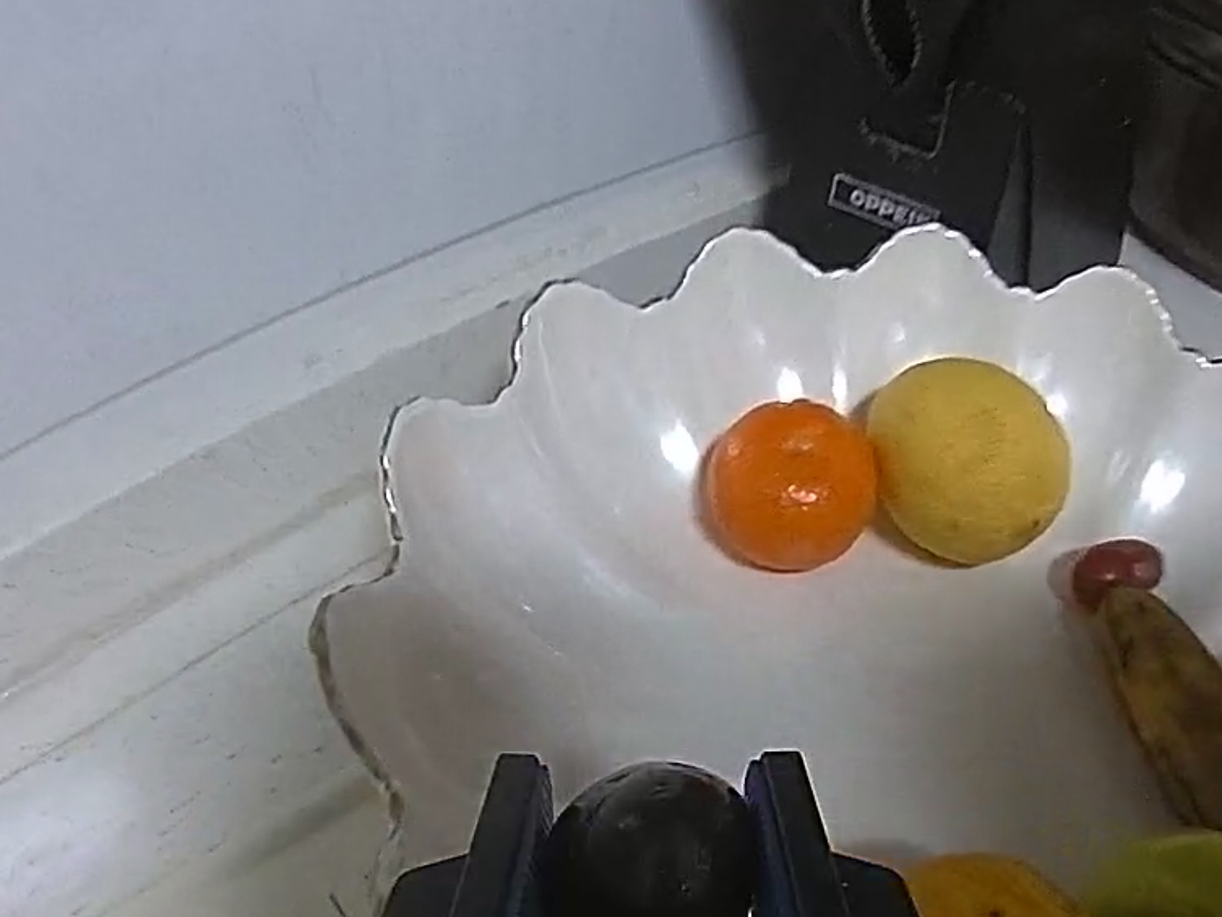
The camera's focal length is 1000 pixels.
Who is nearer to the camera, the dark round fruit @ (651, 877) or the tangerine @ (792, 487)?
The dark round fruit.
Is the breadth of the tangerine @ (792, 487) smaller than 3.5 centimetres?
Nope.
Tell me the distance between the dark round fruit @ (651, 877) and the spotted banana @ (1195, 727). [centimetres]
About 16.8 centimetres.
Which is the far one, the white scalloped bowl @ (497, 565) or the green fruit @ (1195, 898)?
The white scalloped bowl.
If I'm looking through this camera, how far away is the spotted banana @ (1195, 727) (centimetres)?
About 21.1 centimetres.
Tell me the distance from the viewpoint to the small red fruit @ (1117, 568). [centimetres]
About 25.6 centimetres.
